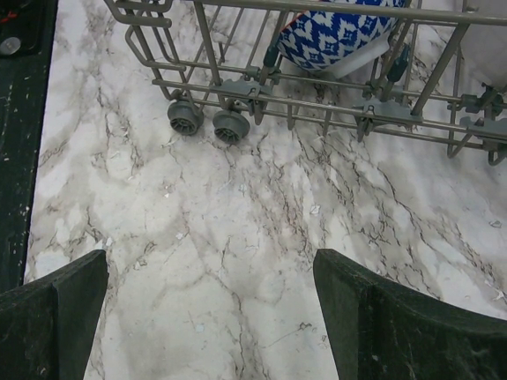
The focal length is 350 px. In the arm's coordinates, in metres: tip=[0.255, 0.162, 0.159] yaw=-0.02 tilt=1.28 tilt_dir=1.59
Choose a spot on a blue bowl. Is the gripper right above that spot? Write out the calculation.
Blue bowl: pixel (319, 39)
Where the gripper would land: (239, 305)
Error right in the image ≈ 0.072 m
Error up in the image ≈ 0.181 m
Image right, in the arm's axes = (cos(yaw), sin(yaw)) = (cos(-0.02), sin(-0.02)) = (1.000, -0.020)
Image up, in the arm's axes = (-sin(yaw), cos(yaw)) = (0.020, 1.000)
Move = error right × image right + error up × image up = 0.072 × (1.000, -0.020) + 0.181 × (0.020, 1.000) = (0.076, 0.180) m
Target = tip + move = (0.255, 0.162) + (0.076, 0.180) = (0.331, 0.342) m
Length of the move = √(0.076² + 0.180²) = 0.195 m
Lined up (within 0.02 m)? 0.195 ≥ 0.02, so no
